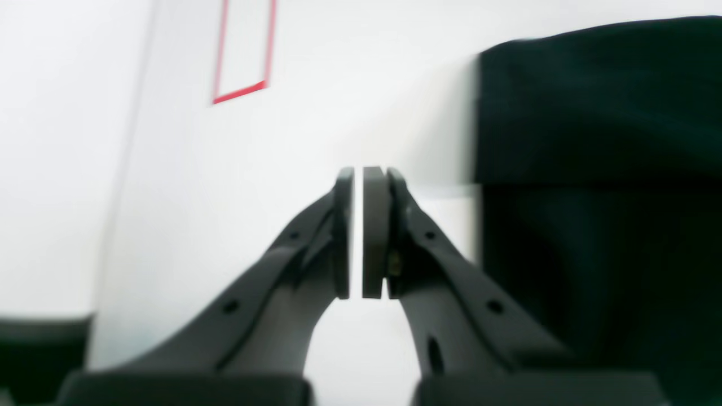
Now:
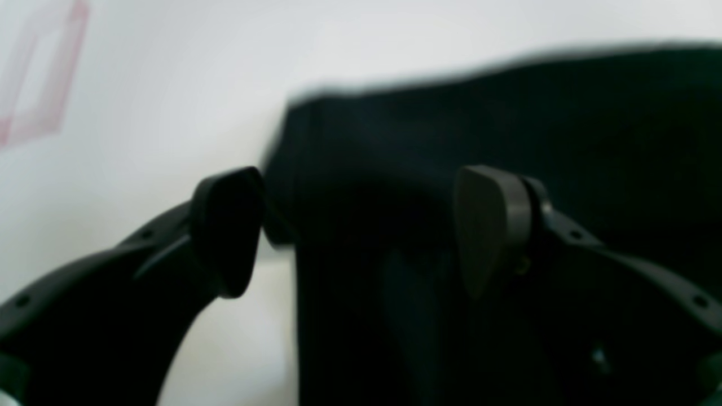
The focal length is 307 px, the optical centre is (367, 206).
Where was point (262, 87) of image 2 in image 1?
[417, 50]
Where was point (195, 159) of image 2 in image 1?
[366, 112]
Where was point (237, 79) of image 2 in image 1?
[395, 46]
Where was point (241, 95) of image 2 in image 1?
[400, 59]
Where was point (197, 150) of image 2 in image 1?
[366, 105]
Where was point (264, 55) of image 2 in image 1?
[418, 23]
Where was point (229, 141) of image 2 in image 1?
[393, 96]
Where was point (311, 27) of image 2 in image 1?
out of view
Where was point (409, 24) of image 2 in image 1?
out of view
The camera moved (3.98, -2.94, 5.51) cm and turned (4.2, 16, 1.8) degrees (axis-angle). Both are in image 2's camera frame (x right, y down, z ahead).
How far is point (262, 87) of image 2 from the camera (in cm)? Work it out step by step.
Match in image 1: (417, 50)
Lens distortion: small
Without the rotation = (417, 50) rotated by (-4.2, -16, -1.8) degrees = (326, 78)
Disparity in x = 326 - 262 = 64 px
Pixels from centre = 326 - 367 = -41 px
Depth = (focal length * move right - pixels from centre * move ahead) / disparity = (307 * 3.98 - (-41) * 5.51) / 64 = (1221.86 - (-225.91)) / 64 = 1447.77 / 64 = 22.6 cm
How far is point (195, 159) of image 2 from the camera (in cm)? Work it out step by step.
Match in image 1: (366, 112)
Lens distortion: small
Without the rotation = (366, 112) rotated by (-4.2, -16, -1.8) degrees = (276, 134)
Disparity in x = 276 - 195 = 81 px
Pixels from centre = 276 - 367 = -91 px
Depth = (focal length * move right - pixels from centre * move ahead) / disparity = (307 * 3.98 - (-91) * 5.51) / 81 = (1221.86 - (-501.41)) / 81 = 1723.27 / 81 = 21.3 cm
